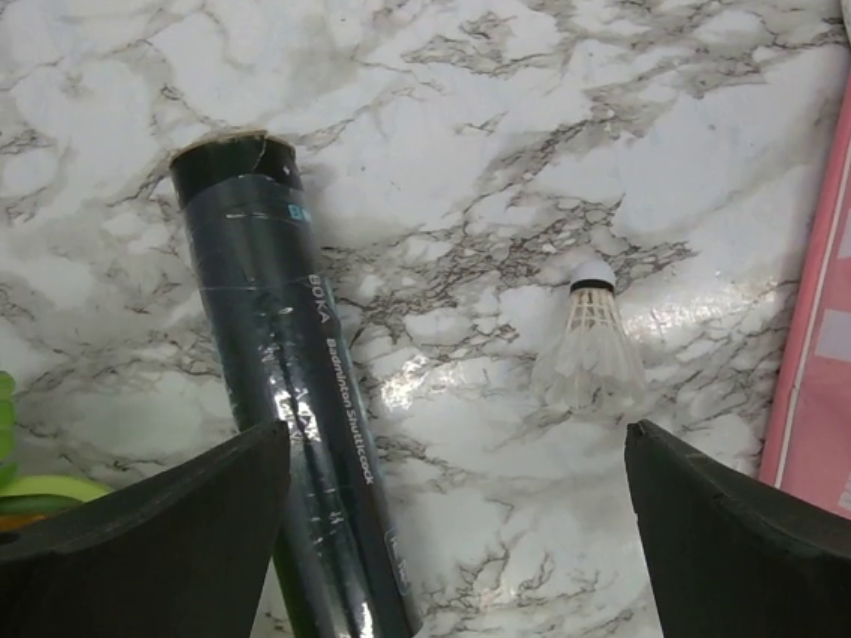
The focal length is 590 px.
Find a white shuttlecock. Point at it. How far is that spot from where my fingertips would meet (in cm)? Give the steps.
Where the fingertips would meet: pixel (457, 432), depth ~ 14.9 cm
White shuttlecock: pixel (592, 352), depth ~ 30.6 cm
Forward = object depth - fingertip depth = 30.6 - 14.9 = 15.7 cm
Right of the fingertips ~ 6.3 cm
Down from the fingertips ~ -2.2 cm
Distance = sqrt(forward**2 + right**2 + down**2) = sqrt(15.7**2 + 6.3**2 + (-2.2)**2) = 17.1 cm
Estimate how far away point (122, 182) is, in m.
0.36
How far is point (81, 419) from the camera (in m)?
0.35
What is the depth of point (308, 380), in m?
0.30
